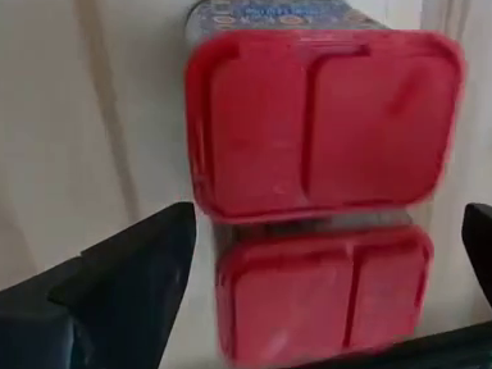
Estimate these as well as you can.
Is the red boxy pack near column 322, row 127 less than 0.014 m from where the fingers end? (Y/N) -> N
